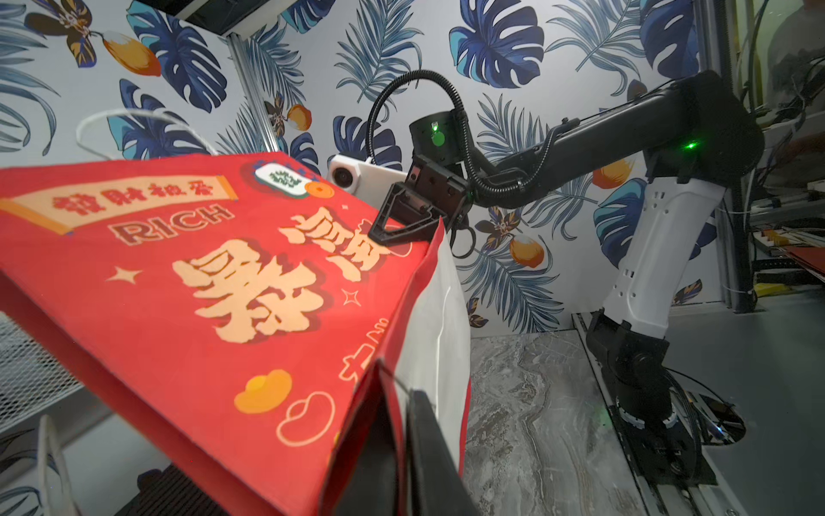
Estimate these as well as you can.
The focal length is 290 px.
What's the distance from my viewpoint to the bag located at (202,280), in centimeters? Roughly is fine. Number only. 13
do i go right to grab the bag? No
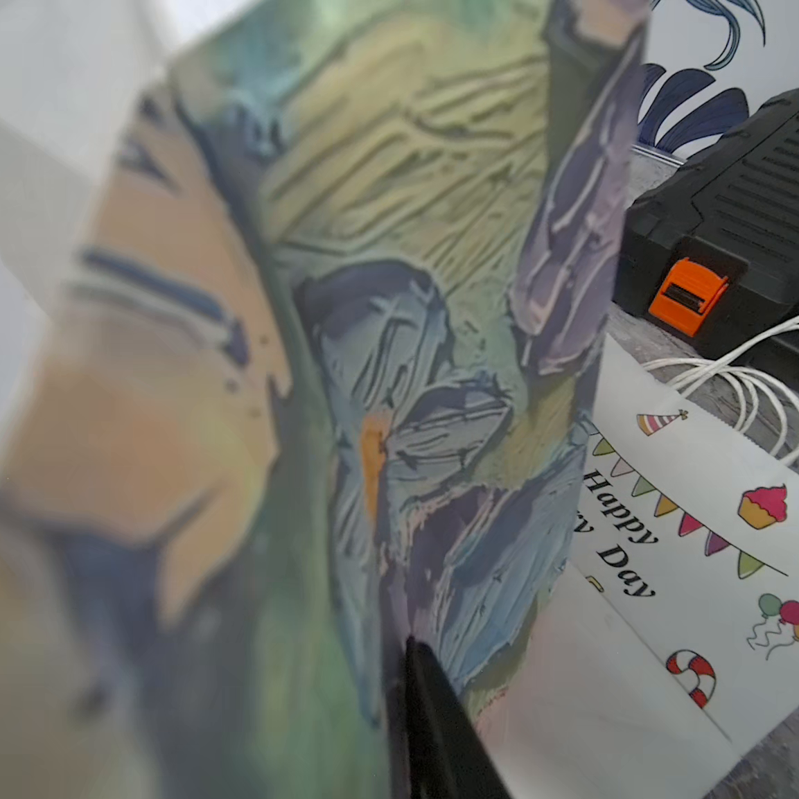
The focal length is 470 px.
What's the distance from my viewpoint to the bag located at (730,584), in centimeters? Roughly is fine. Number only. 25
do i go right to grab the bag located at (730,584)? Yes
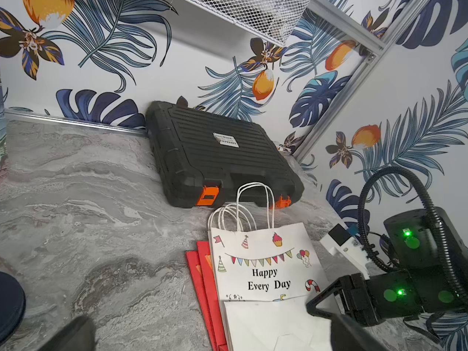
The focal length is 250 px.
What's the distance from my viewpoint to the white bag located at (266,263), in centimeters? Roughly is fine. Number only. 46
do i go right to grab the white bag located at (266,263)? Yes
